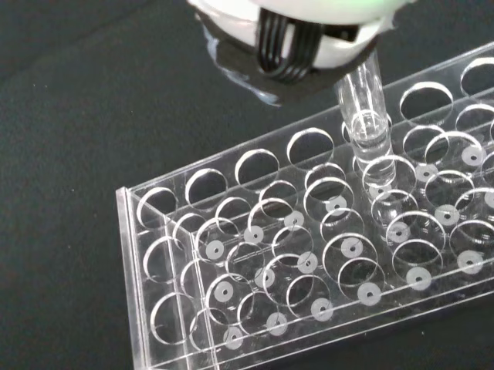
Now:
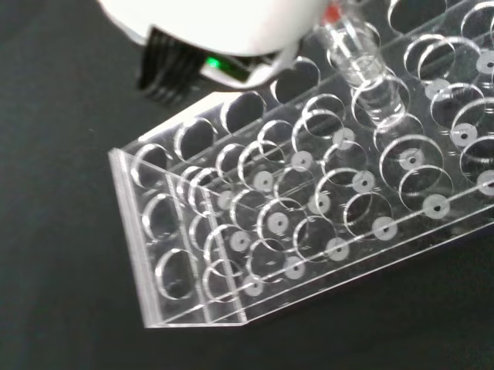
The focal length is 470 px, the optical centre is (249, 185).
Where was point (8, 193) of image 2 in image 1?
out of view
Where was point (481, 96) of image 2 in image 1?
[470, 184]
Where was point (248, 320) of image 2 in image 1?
out of view
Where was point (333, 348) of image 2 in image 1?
out of view
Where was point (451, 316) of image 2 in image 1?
out of view
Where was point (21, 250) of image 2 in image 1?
out of view
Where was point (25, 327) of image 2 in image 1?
out of view
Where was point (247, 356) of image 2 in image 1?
out of view
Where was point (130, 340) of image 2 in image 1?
out of view
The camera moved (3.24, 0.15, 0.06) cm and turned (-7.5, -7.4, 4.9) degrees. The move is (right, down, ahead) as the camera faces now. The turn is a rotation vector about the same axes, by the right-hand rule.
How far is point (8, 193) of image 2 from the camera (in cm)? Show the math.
In image 1: out of view, so can't triangulate
Estimated depth: about 34.9 cm
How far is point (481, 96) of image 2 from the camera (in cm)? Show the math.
In image 1: (470, 184)
Lens distortion: small
Without the rotation = (470, 184) rotated by (7.5, 7.4, -4.9) degrees = (549, 96)
Parallax in x = 549 - 481 = 68 px
Pixels from centre = 549 - 249 = 300 px
Depth = (focal length * move right - pixels from centre * move ahead) / parallax = (470 * 3.24 - 300 * 0.06) / 68 = (1522.8 - 18) / 68 = 1504.8 / 68 = 22.1 cm
